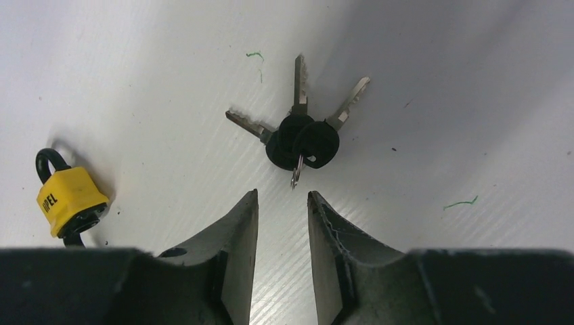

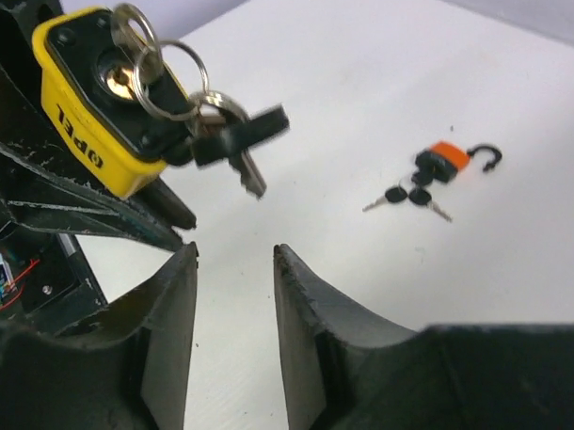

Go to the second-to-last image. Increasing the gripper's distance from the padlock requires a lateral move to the right.
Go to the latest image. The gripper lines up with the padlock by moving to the left.
